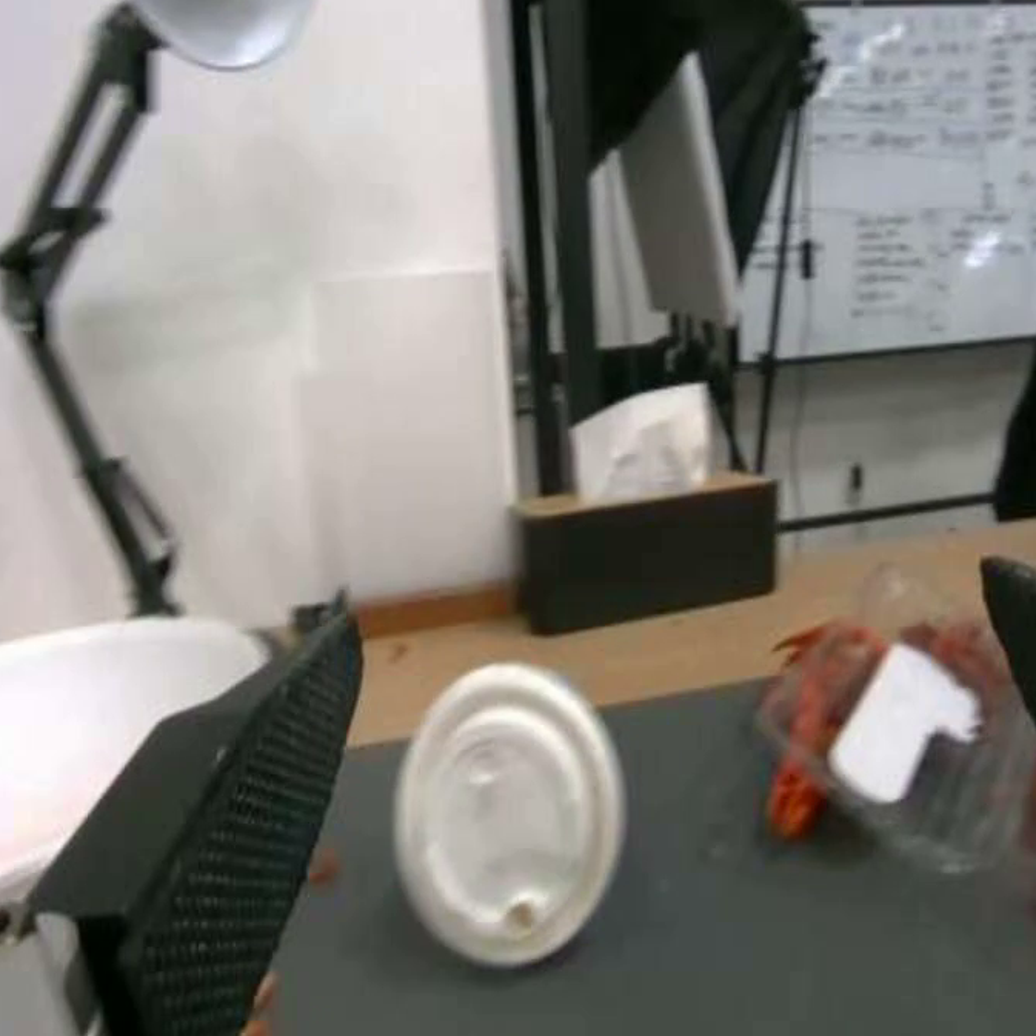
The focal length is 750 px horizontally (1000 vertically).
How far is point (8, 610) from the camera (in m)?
0.640
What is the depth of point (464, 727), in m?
0.284
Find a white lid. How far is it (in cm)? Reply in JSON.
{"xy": [510, 799], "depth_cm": 28.0}
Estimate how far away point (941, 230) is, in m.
2.580
